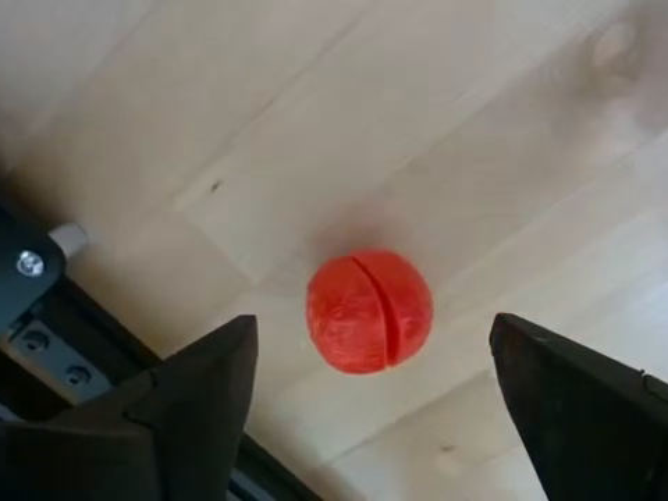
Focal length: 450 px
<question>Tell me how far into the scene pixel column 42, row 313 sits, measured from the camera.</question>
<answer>6.4 inches</answer>
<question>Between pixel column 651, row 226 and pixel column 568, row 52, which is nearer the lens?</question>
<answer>Pixel column 568, row 52</answer>
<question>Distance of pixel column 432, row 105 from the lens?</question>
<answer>6.1 inches</answer>
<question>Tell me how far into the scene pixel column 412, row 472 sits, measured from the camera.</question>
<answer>8.8 inches</answer>
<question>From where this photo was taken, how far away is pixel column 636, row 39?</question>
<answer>5.8 inches</answer>
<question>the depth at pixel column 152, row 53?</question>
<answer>5.9 inches</answer>
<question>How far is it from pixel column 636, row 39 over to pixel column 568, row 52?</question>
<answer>0.8 inches</answer>
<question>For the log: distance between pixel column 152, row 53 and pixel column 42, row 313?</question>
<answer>4.1 inches</answer>
